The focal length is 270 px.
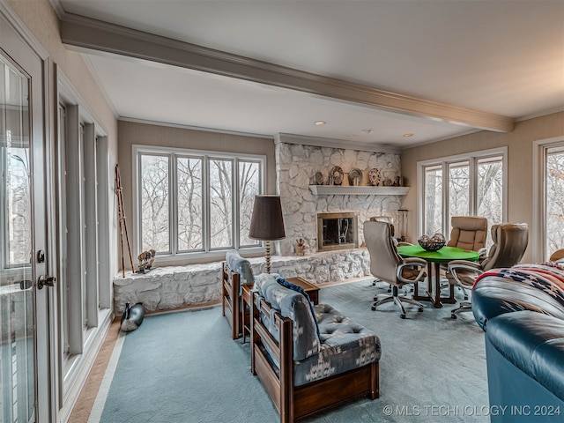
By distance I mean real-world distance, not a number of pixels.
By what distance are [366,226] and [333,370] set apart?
2.22 metres

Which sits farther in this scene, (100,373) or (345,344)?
(100,373)

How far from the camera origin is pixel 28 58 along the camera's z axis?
4.41 feet

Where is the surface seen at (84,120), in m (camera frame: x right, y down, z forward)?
(-1.80, -0.83, 2.47)

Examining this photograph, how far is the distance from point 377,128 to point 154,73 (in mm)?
3254

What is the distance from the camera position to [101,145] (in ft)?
9.76

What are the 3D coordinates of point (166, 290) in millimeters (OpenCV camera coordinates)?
(-1509, 1035, 3551)

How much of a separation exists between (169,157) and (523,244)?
4.65 meters

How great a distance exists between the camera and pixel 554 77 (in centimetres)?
263

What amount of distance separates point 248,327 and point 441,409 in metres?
1.59

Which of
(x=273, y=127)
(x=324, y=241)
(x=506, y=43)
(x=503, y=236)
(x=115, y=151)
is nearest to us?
(x=506, y=43)

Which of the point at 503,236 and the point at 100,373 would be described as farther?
the point at 503,236

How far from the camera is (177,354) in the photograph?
2.51m

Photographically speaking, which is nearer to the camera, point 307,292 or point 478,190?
point 307,292

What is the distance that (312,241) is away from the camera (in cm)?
488

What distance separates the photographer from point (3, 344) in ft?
3.72

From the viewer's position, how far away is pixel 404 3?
5.37ft

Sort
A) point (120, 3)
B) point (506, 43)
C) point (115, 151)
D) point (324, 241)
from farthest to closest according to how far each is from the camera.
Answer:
point (324, 241) → point (115, 151) → point (506, 43) → point (120, 3)

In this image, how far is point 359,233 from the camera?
534cm

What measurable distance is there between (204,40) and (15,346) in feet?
7.00

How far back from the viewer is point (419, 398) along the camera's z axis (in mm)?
1902

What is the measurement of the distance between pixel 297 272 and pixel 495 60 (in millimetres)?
3492

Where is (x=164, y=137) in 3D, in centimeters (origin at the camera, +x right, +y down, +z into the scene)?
(-173, -108, 397)
